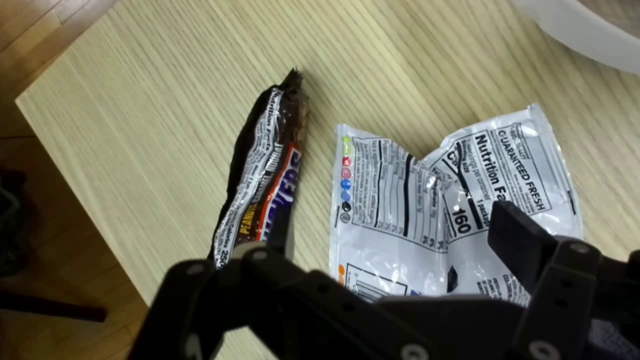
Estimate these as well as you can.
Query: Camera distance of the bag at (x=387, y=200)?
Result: 18.4 cm, roughly.
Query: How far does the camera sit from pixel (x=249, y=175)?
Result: Estimated at 18.8 cm.
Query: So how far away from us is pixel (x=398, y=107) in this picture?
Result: Roughly 21.1 cm.
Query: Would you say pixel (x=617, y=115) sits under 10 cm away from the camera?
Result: nope
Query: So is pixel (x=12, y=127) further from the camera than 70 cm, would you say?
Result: yep
